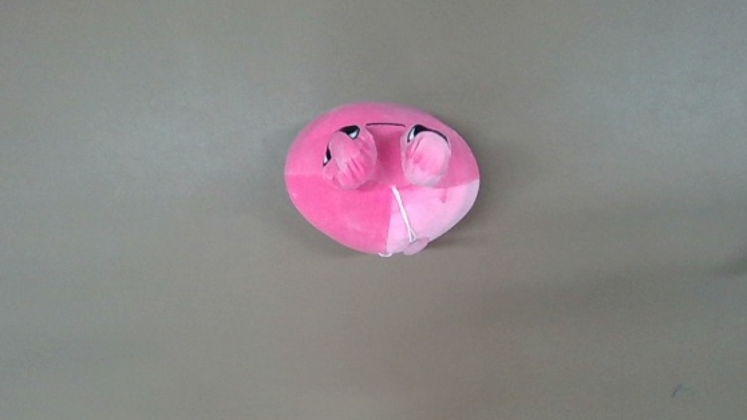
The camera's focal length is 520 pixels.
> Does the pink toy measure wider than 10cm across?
yes
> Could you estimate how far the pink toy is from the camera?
44.4cm
